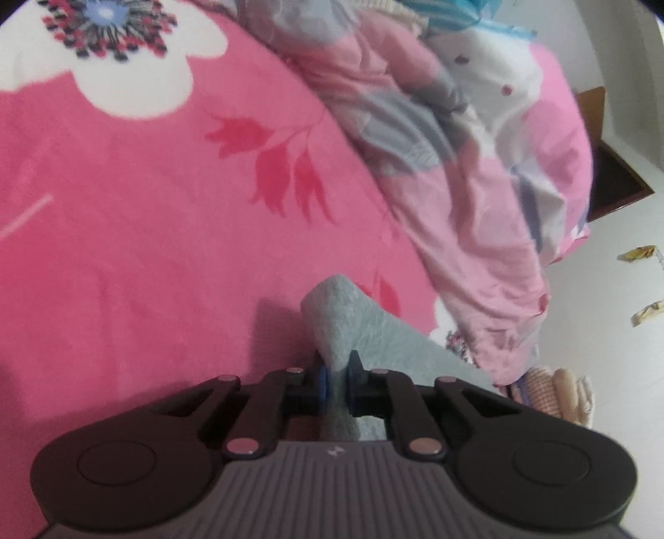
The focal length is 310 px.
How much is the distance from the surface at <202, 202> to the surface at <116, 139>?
6.5 centimeters
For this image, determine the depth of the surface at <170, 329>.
12.3 centimeters
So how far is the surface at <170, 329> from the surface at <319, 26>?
37.1 centimeters
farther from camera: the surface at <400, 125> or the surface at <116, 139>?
the surface at <400, 125>
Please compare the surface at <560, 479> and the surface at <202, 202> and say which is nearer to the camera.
the surface at <560, 479>
